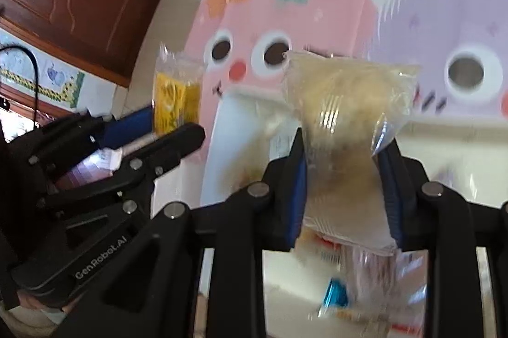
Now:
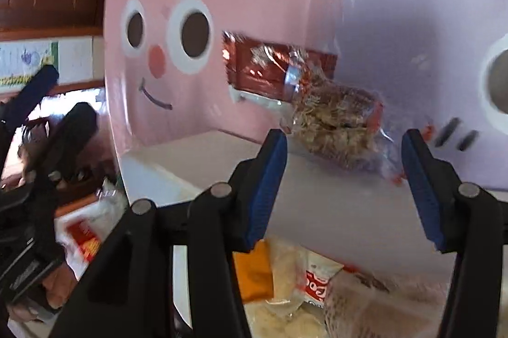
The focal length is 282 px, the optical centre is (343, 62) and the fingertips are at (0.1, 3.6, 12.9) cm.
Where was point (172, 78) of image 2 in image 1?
[249, 83]
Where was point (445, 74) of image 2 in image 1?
[426, 70]
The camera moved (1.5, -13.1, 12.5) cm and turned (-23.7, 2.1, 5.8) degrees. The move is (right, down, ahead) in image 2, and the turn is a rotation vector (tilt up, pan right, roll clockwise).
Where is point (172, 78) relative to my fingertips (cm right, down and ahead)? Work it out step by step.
Same point in image 1: (249, 83)
Lens distortion: large, but it mostly cancels out here
With the camera's turn undone = (249, 83) rotated by (23.7, -2.1, -5.8) degrees = (229, -27)
Parallax in y = -27 - 78 = -105 px
Pixels from centre = -27 - 62 = -89 px
Depth = (focal length * move down - pixels from centre * move ahead) / parallax = (282 * (-13.1) - (-89) * 12.5) / (-105) = (-3694.2 - (-1112.5)) / (-105) = -2581.7 / (-105) = 24.6 cm
Right of the camera ≈ -17.3 cm
Down from the camera ≈ 1.7 cm
Offset = (right, down, depth) - fingertips = (-17.3, 1.7, 24.6) - (0.1, 3.6, 12.9) = (-17.4, -1.9, 11.7) cm
Between the fingers? no
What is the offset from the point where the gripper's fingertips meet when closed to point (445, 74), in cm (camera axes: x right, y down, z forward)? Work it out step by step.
Same point in image 1: (426, 70)
Lens distortion: small
With the camera's turn undone = (426, 70) rotated by (23.7, -2.1, -5.8) degrees = (415, -61)
Parallax in y = -61 - 74 = -135 px
Pixels from centre = -61 - 62 = -123 px
Depth = (focal length * move down - pixels from centre * move ahead) / parallax = (282 * (-13.1) - (-123) * 12.5) / (-135) = (-3694.2 - (-1537.5)) / (-135) = -2156.7 / (-135) = 16.0 cm
Right of the camera ≈ 6.0 cm
Down from the camera ≈ 0.7 cm
Offset = (right, down, depth) - fingertips = (6.0, 0.7, 16.0) - (0.1, 3.6, 12.9) = (5.9, -2.9, 3.1) cm
Between the fingers? no
